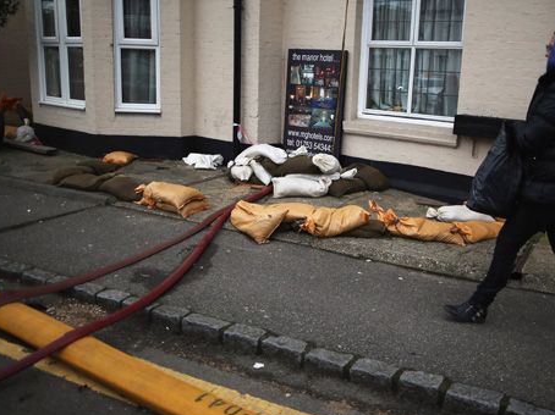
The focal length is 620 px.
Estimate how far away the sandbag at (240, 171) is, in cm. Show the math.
Opposite edges: (228, 171), (253, 171)
Actual size ≈ 34.0 cm
Size in the image = 253 − 228 = 25 px
Distance from the camera = focal length × actual size / size in the image = 620 × 34.0 / 25 = 843.2 cm
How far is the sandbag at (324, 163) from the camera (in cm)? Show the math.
Opposite edges: (312, 162), (340, 163)
Actual size ≈ 36.0 cm
Size in the image = √((340 − 312)² + (163 − 162)²) = 28 px
Distance from the camera = focal length × actual size / size in the image = 620 × 36.0 / 28 = 797.1 cm
